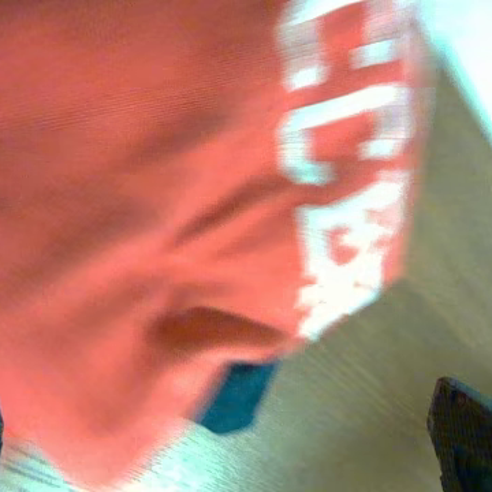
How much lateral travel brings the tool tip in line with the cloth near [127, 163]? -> 2.7 cm left
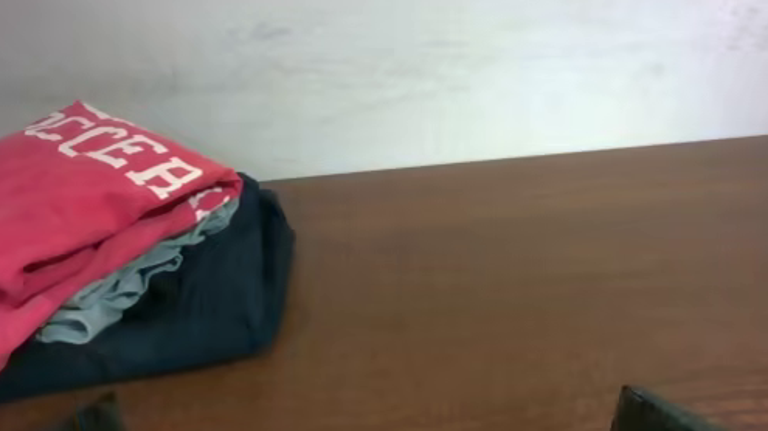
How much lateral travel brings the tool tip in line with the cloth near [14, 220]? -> 21.4 cm left
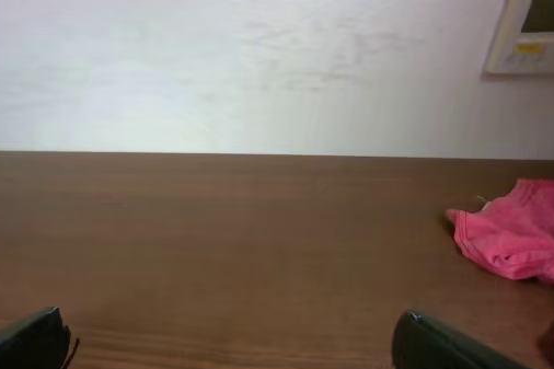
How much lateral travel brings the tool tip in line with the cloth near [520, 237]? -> 29.5 cm right
